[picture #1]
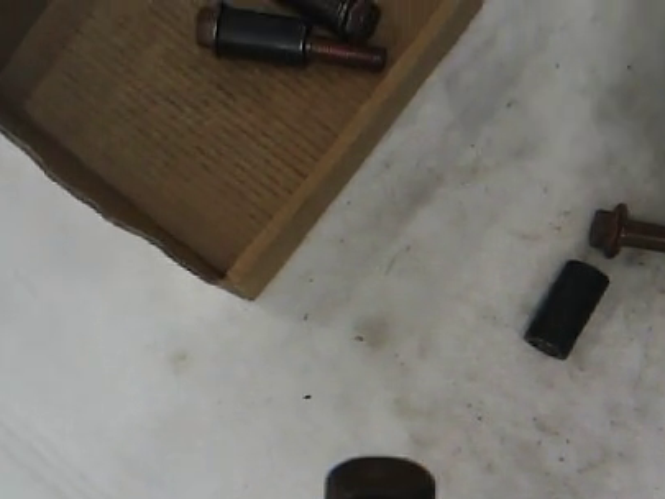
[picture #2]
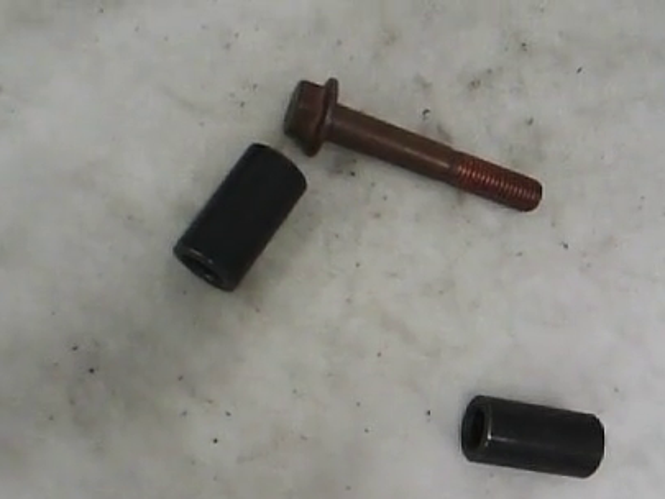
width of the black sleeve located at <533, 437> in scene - 1.7 cm.
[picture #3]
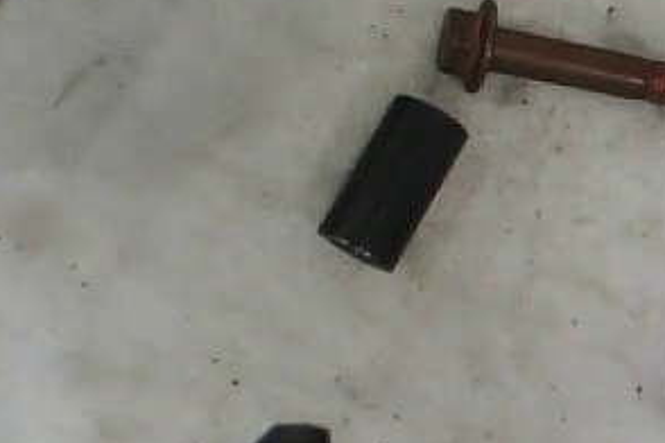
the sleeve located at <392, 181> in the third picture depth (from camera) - 22.3 cm.
